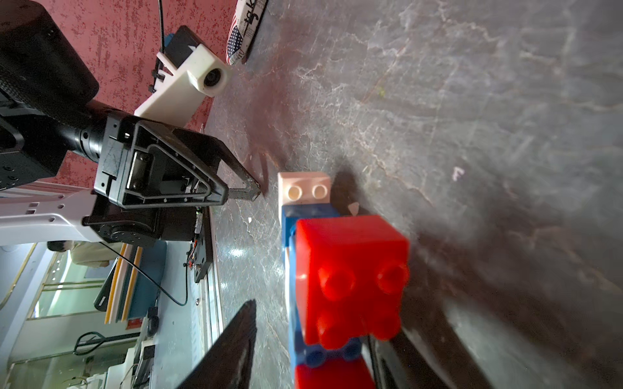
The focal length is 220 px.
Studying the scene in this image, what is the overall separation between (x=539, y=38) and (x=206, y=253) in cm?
39.6

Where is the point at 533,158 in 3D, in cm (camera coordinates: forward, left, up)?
(7.9, -8.2, 1.1)

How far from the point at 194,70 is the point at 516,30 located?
0.211m

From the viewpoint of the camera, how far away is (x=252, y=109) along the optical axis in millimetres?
316

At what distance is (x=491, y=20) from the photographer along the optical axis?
0.316 feet

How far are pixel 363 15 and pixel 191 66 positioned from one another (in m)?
0.145

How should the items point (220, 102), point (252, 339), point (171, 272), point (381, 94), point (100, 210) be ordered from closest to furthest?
point (252, 339) → point (381, 94) → point (100, 210) → point (220, 102) → point (171, 272)

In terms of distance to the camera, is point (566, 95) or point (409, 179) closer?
point (566, 95)

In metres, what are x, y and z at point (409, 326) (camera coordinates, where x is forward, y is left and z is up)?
(0.103, -0.048, -0.060)

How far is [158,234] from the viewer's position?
36.1cm

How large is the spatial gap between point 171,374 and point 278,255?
1.449 ft

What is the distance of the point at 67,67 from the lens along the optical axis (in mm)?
180

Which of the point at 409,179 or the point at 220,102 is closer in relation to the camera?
the point at 409,179

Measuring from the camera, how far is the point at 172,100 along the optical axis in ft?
0.661

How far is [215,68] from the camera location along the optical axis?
194 mm

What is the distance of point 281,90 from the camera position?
25.3 cm

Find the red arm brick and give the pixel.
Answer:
[347, 269]

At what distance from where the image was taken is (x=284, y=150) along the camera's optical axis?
0.224 meters
